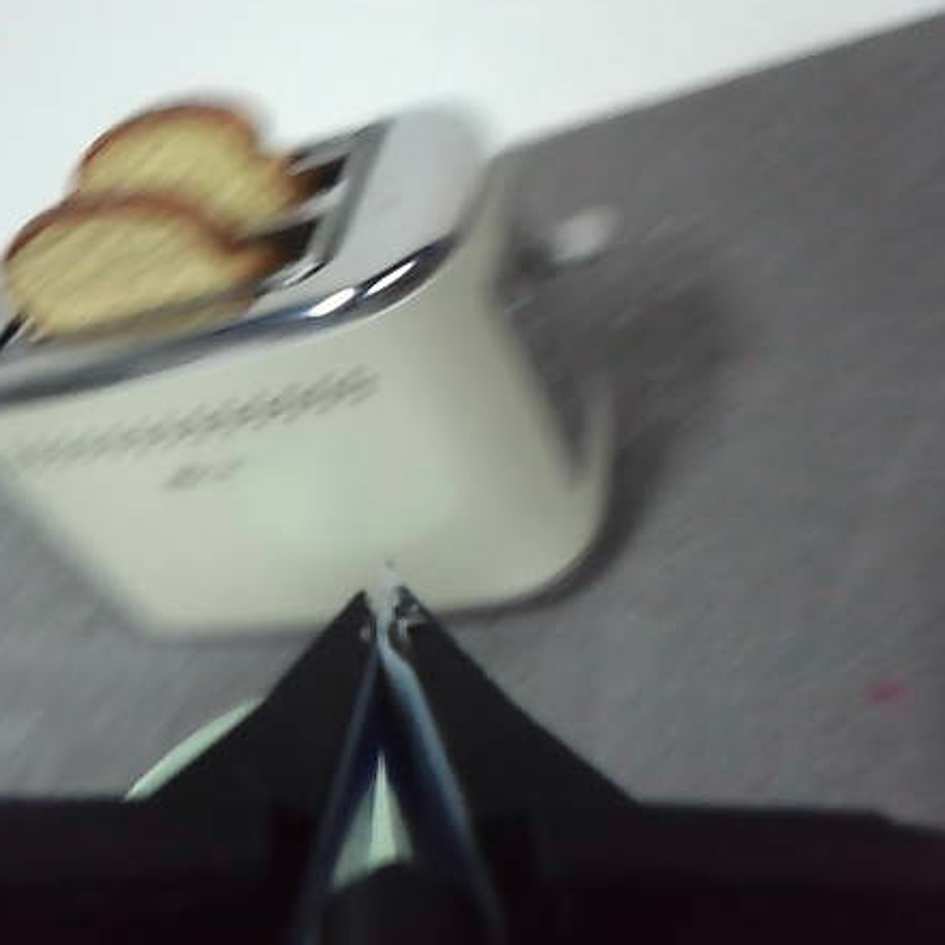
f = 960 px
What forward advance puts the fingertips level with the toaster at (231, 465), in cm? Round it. 22
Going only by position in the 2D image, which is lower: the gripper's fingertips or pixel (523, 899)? pixel (523, 899)
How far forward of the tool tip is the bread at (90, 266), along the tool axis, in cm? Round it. 24
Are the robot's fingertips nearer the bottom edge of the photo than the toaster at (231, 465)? yes
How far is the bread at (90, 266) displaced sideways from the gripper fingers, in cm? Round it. left: 11
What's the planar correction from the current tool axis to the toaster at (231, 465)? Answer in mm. left: 58 / down: 74
